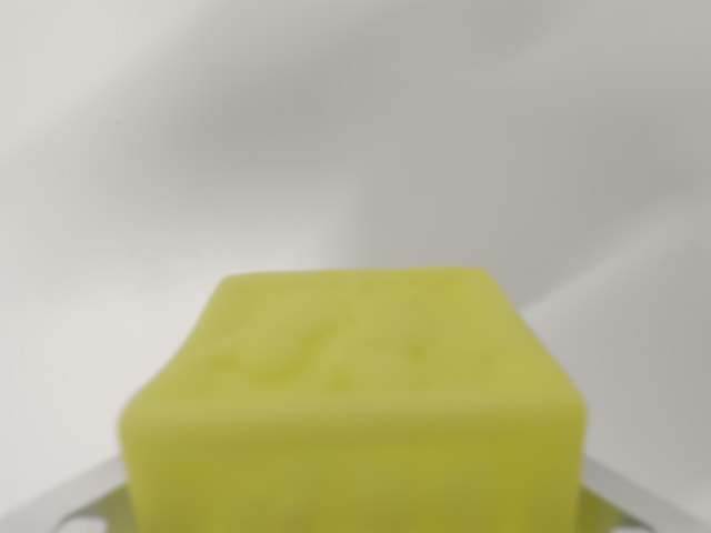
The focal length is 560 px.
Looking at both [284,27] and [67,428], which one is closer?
[284,27]

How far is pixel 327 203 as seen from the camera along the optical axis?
16.5cm

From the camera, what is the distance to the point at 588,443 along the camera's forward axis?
7.41 inches

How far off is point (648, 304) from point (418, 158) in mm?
84

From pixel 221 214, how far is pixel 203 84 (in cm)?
3.6

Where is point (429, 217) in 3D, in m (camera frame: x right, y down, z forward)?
(0.019, -0.015, 0.166)

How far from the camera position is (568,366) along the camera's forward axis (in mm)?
179

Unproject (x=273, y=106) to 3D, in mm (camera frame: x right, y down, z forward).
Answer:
(-25, -45, 157)

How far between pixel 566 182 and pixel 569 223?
0.012 meters

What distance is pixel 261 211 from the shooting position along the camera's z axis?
0.166 meters

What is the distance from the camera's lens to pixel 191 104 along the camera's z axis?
0.157 m

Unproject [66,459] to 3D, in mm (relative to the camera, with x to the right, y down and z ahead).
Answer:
(-101, 65, 192)

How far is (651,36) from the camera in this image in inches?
5.93

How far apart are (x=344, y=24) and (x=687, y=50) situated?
9.2 cm

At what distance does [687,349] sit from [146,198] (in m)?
0.172

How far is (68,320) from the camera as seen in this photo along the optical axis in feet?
0.581

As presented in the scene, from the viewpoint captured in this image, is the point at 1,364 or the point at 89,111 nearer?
the point at 89,111

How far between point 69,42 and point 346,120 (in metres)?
0.077

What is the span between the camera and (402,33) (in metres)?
0.151

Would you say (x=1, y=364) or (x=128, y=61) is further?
(x=1, y=364)

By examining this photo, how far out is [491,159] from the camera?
161 millimetres
